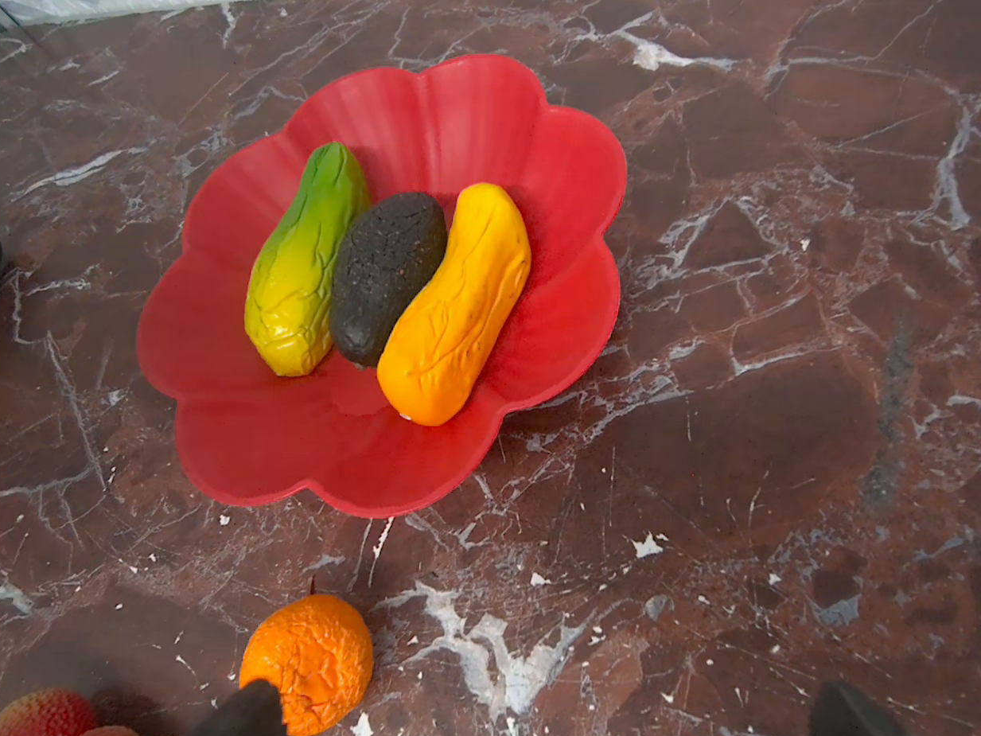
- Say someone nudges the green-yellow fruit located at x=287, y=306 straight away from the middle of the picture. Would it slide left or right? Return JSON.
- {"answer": "left"}
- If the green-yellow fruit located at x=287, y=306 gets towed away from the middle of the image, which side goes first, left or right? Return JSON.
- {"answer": "left"}
